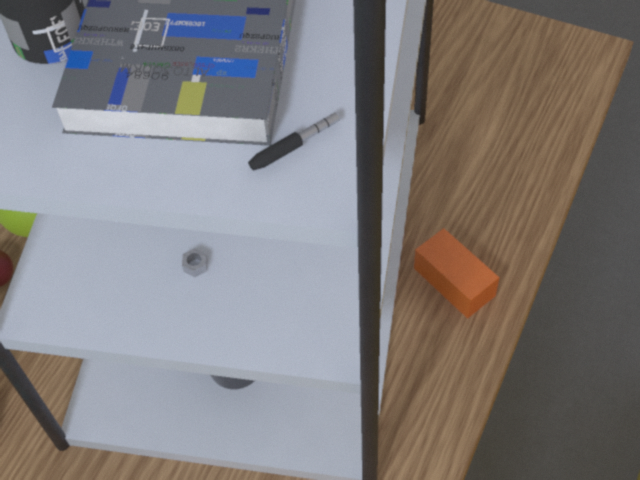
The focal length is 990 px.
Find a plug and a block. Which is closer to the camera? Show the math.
Plug: at (290, 143), depth ≈ 60.1 cm
Block: at (456, 273), depth ≈ 101.0 cm
Comparison: 60.1 < 101.0
Closer: plug
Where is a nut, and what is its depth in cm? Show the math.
Location: (195, 256)
Edge pixels: (195, 248), (195, 276)
Span in the image = 276 - 248 = 28 px
Real span ≈ 2.3 cm
Distance = focal length * real span / span in the image = 990 * 2.3 / 28 = 81.3 cm
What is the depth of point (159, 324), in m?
0.781
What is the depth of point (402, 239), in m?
1.061
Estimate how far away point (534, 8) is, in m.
2.423
